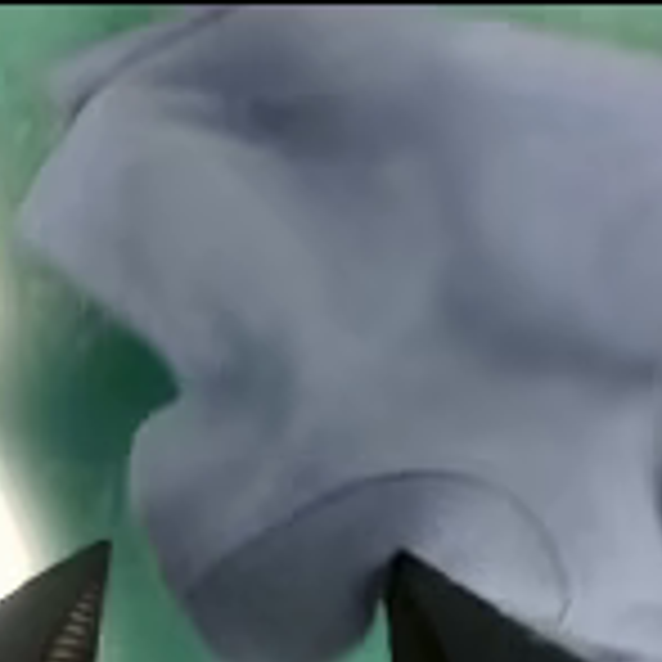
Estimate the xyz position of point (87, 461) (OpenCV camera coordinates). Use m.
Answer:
(-0.070, 0.037, 0.306)

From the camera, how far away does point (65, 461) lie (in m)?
0.305

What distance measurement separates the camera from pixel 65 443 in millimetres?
305

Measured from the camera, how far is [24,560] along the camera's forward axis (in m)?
0.306

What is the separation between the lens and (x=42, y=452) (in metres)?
0.304

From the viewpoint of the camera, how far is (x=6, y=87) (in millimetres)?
296

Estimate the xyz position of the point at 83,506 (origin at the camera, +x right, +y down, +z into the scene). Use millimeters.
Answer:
(-72, 51, 307)

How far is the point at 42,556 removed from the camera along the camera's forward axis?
1.006ft

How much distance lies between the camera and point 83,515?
1.009ft

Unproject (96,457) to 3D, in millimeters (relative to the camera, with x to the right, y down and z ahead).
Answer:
(-67, 36, 306)

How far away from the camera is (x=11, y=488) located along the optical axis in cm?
30.4

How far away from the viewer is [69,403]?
304 millimetres
